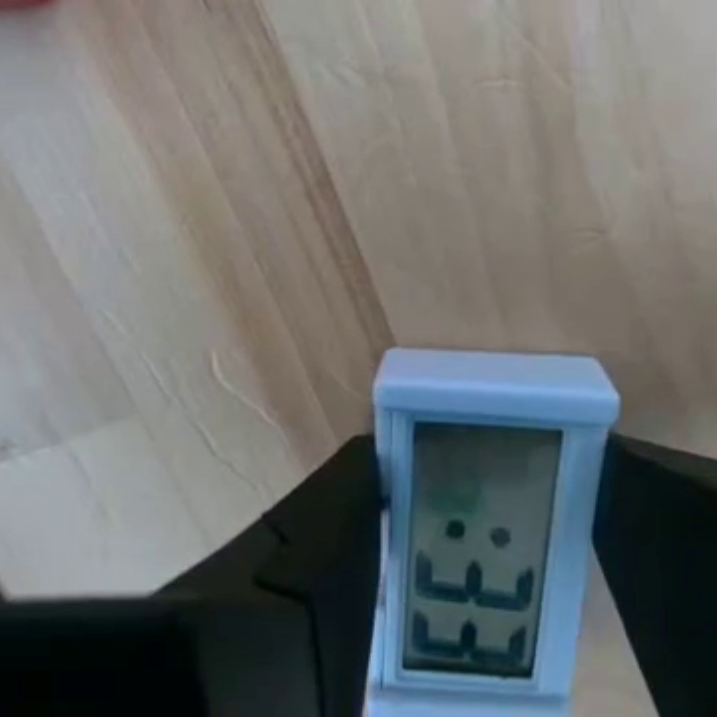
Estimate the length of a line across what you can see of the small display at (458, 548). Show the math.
True size: about 2.1 cm
Edge pixels: (411, 546), (546, 554)
Size in pixels = sqrt((546 - 411)^2 + (554 - 546)^2) = 135 px
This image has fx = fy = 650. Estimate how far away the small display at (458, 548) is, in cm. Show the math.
Depth = focal length * true size / size in pixels = 650 * 2.1 / 135 = 10.1 cm
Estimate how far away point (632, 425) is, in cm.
10.7
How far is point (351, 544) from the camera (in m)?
0.075
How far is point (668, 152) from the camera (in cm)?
9.3
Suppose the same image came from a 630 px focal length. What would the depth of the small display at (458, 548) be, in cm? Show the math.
Depth = focal length * true size / size in pixels = 630 * 2.1 / 135 = 9.8 cm
